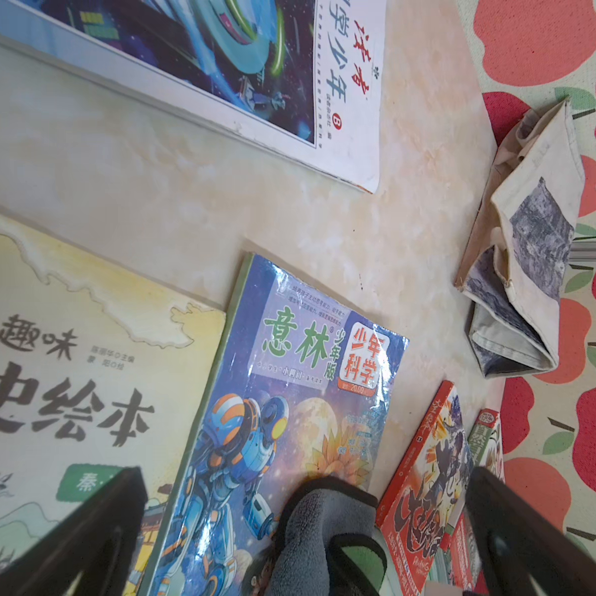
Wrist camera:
gripper-frame in-plane gripper move to the book located at (269,71): left: 2.1 centimeters, then up: 10.8 centimeters
forward gap from fingertips along the gripper's pointing direction to the grey cloth located at (329,514): 8.7 centimeters
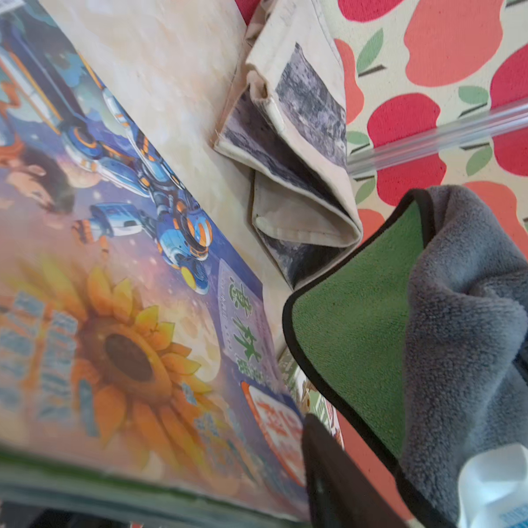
gripper-frame in-plane gripper move to the grey cloth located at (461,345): right: 10.2 centimeters, then up: 0.1 centimeters
forward gap from fingertips along the gripper's pointing direction to the grey cloth: 3.3 centimeters
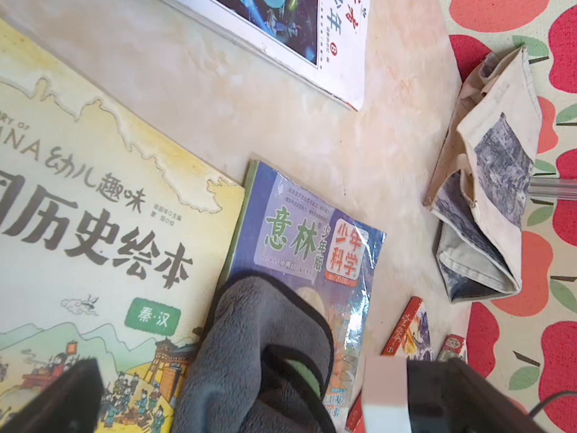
forward gap from fingertips along the gripper's pointing direction to the cover located at (300,241): 16.9 centimeters
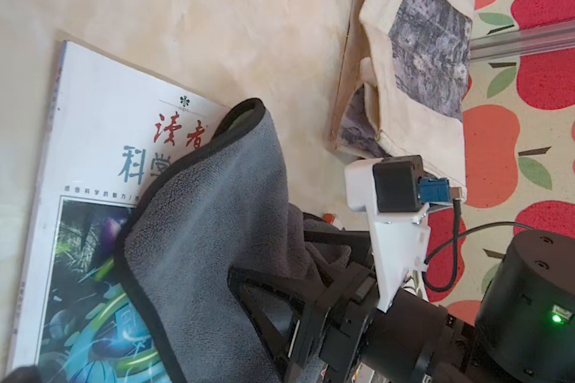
forward gap from fingertips along the gripper's pointing direction to the grey cloth located at (216,216): 16.8 centimeters
